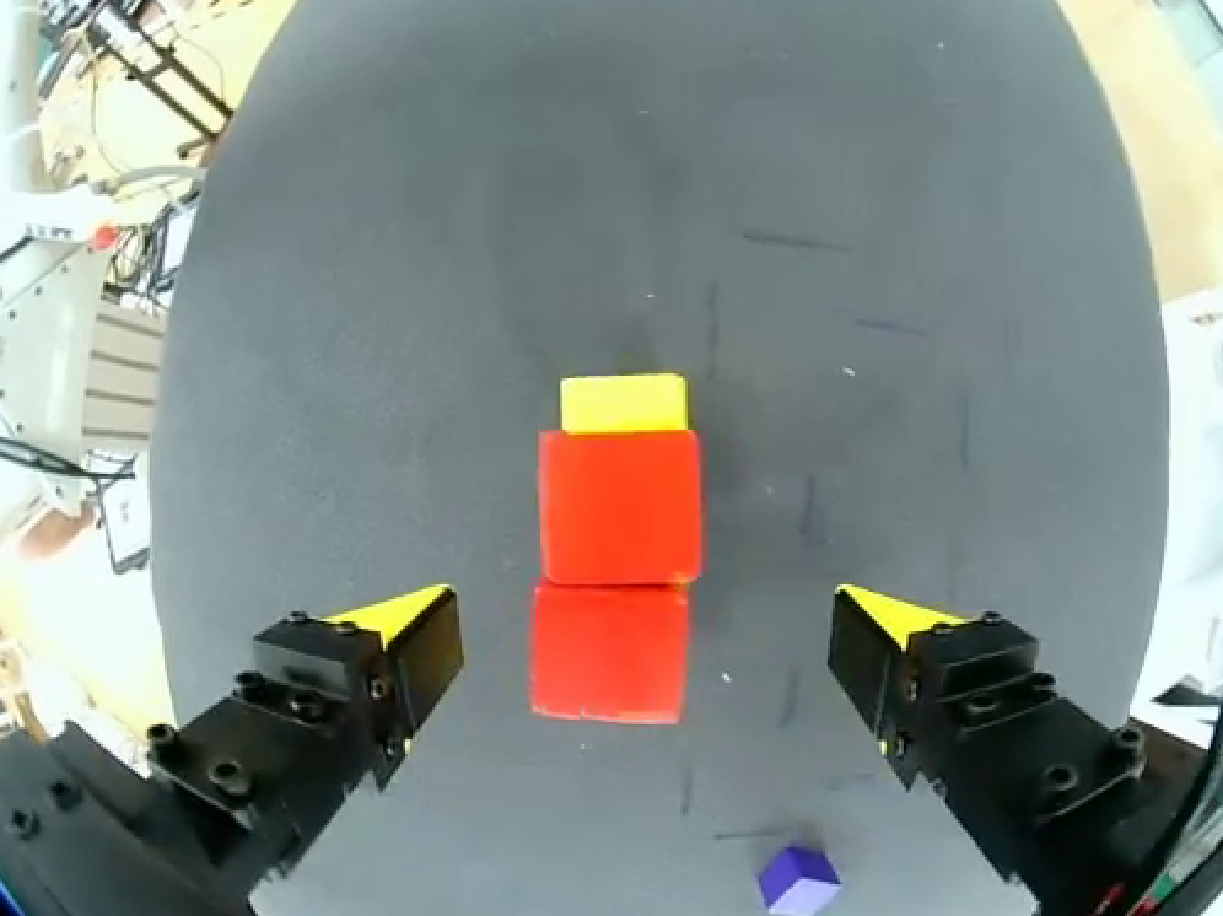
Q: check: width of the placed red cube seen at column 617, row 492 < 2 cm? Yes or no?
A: No.
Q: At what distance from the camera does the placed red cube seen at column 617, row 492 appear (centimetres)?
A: 9.8
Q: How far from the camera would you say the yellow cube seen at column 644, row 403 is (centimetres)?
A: 12.9
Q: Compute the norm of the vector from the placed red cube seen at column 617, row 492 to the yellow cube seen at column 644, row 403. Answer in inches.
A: 1.4
